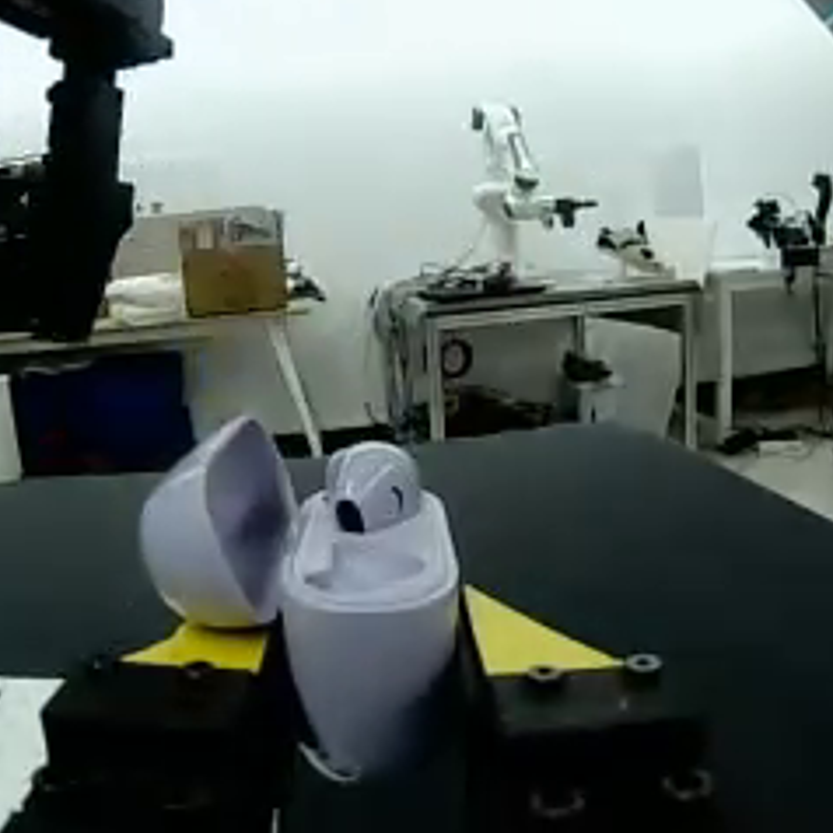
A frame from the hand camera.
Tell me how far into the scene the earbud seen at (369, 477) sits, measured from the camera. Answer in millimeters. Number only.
107
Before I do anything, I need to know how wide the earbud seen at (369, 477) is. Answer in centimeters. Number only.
1.4
